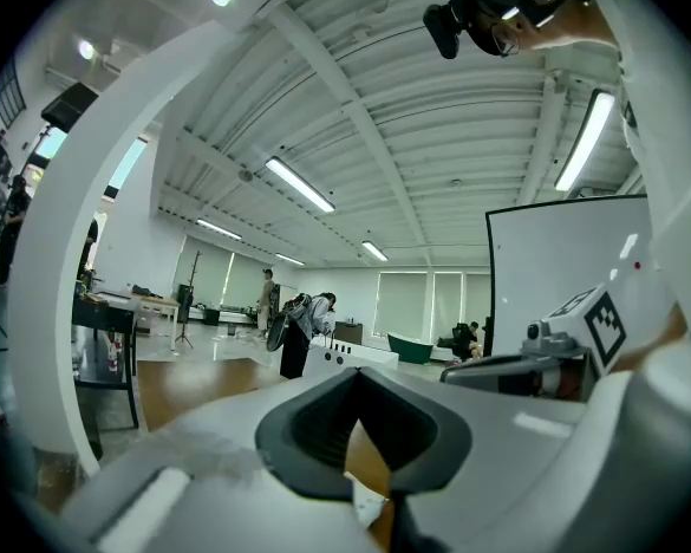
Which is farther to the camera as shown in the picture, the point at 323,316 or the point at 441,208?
the point at 441,208

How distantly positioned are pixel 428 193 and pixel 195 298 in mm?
5996

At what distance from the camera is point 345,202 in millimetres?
2857

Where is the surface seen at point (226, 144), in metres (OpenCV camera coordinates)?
(-1.566, -1.715, 1.760)

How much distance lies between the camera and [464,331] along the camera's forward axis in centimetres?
347.2

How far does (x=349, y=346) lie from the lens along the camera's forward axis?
7.932 feet

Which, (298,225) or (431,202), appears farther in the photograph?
(298,225)

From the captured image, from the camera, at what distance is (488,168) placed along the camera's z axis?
5.152ft

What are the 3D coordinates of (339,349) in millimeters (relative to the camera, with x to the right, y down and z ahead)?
(-84, 1005, 2356)

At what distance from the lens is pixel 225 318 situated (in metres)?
4.585

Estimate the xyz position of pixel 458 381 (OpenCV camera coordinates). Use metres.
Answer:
(0.097, 0.090, 0.124)

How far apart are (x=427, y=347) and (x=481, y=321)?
1525 mm

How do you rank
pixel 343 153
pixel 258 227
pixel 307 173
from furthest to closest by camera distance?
pixel 258 227 → pixel 307 173 → pixel 343 153

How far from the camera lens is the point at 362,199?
2.697m

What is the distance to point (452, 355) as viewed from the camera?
3654 millimetres

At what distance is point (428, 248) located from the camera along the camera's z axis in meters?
3.840

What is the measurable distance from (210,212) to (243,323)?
10.669 ft

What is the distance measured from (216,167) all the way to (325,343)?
2.915 meters

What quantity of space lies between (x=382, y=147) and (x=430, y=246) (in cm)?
260.2

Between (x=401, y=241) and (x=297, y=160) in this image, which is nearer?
(x=297, y=160)

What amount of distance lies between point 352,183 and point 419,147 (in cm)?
106.5

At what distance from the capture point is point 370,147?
1.499 m

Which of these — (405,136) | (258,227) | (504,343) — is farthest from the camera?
(258,227)
